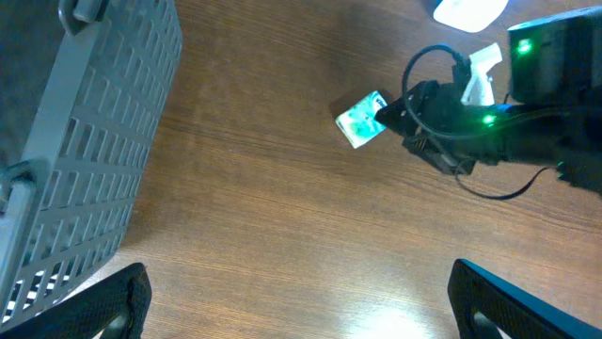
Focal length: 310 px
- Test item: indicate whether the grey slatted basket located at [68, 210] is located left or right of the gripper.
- left
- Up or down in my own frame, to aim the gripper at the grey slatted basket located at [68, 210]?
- down
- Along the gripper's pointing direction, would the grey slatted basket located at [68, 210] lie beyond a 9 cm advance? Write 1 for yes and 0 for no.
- 1
